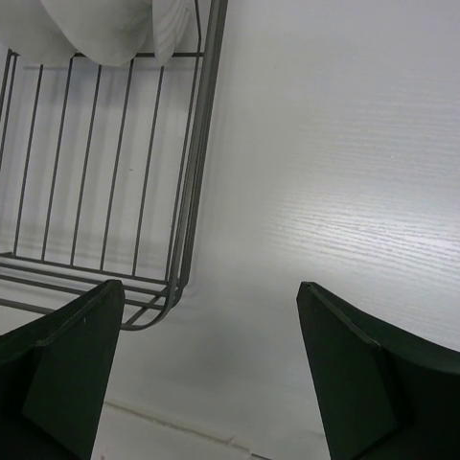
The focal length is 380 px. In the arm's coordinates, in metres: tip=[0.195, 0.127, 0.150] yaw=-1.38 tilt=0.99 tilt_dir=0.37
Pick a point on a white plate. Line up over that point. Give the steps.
White plate: pixel (20, 23)
Where the gripper would land: (263, 281)
Gap right in the image: about -0.147 m
Gap up in the image: about 0.178 m
Image right, in the arm's axes = (cos(yaw), sin(yaw)) = (cos(-1.38), sin(-1.38)) = (0.190, -0.982)
Image up, in the arm's axes = (-sin(yaw), cos(yaw)) = (0.982, 0.190)
Move = gap right * image right + gap up * image up = -0.147 * (0.190, -0.982) + 0.178 * (0.982, 0.190) = (0.147, 0.178) m
New position = tip + move = (0.195, 0.127) + (0.147, 0.178) = (0.342, 0.305) m
Distance to move = sqrt(0.147^2 + 0.178^2) = 0.231 m
Lined up already (within 0.02 m)? 0.231 >= 0.02, so no
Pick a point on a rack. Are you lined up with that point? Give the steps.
Rack: pixel (65, 208)
Where the gripper would land: (263, 281)
Gap right in the image: about -0.183 m
Gap up in the image: about 0.069 m
Image right, in the arm's axes = (cos(yaw), sin(yaw)) = (cos(-1.38), sin(-1.38)) = (0.190, -0.982)
Image up, in the arm's axes = (-sin(yaw), cos(yaw)) = (0.982, 0.190)
Move = gap right * image right + gap up * image up = -0.183 * (0.190, -0.982) + 0.069 * (0.982, 0.190) = (0.033, 0.193) m
New position = tip + move = (0.195, 0.127) + (0.033, 0.193) = (0.228, 0.320) m
Distance to move = sqrt(0.033^2 + 0.193^2) = 0.196 m
Lined up (within 0.02 m)? 0.196 >= 0.02, so no
